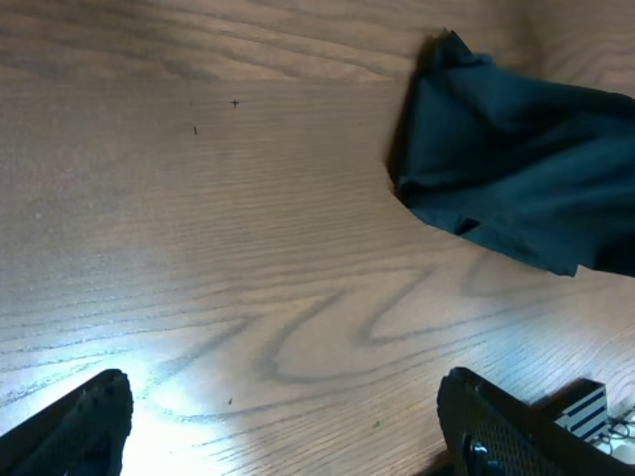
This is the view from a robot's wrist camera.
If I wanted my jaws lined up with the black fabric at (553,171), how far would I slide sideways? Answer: Around 9.3 inches right.
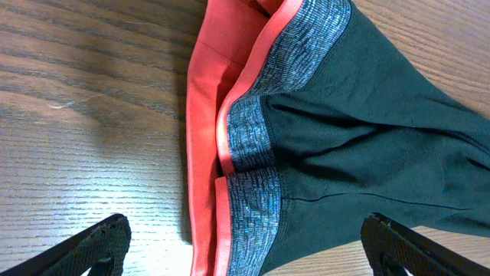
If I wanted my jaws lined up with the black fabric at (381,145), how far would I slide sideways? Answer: Around 5.1 inches right.
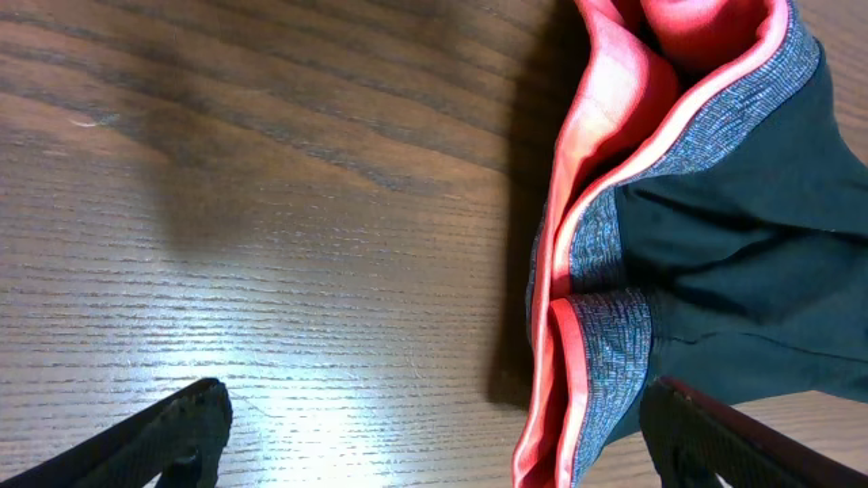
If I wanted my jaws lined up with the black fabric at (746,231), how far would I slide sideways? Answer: Around 6.5 inches right.
